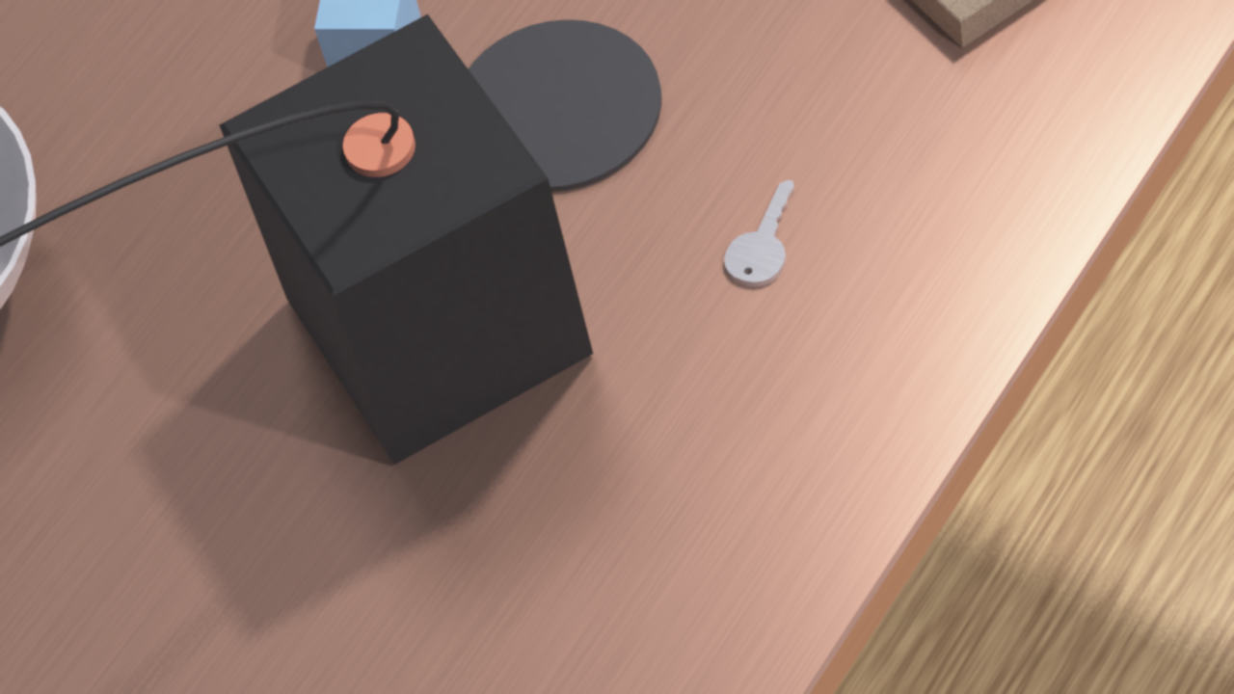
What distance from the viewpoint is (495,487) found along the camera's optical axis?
1.47 metres

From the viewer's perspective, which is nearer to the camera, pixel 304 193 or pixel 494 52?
pixel 304 193

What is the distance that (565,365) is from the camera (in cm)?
149.7

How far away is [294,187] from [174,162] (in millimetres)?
108

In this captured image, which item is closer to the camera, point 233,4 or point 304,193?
point 304,193

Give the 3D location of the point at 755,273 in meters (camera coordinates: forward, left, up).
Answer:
(1.512, -0.063, 0.034)

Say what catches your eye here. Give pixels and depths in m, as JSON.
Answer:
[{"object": "coaster", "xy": [573, 96], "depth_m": 1.582}]

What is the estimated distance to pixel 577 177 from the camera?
1.55 metres

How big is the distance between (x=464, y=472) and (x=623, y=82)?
0.724 feet

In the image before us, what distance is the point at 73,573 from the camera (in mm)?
1478

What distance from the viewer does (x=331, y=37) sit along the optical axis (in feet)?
5.20

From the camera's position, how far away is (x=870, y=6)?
5.225 ft

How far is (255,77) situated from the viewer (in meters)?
1.62

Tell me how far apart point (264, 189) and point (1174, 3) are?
45.3 cm

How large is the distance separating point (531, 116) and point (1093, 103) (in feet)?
0.87

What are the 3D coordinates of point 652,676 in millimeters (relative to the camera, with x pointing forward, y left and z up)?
(1410, -15, -140)

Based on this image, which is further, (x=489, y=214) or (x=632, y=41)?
(x=632, y=41)

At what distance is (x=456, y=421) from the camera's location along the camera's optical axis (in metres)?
1.48
